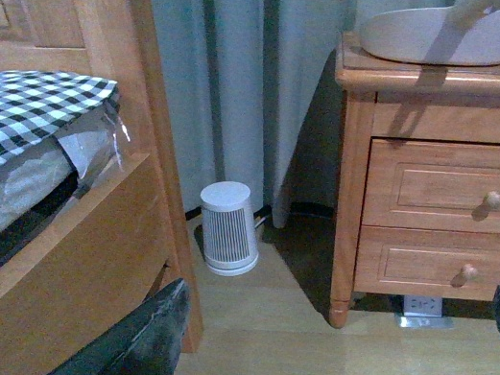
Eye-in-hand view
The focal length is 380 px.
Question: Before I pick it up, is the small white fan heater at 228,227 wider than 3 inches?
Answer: yes

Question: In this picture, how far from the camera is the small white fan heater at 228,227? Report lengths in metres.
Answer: About 0.865 metres.

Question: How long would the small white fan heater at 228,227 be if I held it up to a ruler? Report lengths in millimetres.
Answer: I'd put the small white fan heater at 228,227 at 224 millimetres.

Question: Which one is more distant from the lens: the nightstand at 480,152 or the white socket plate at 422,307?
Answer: The white socket plate is further away.

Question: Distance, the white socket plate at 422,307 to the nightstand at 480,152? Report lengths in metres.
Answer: I get 0.404 metres.

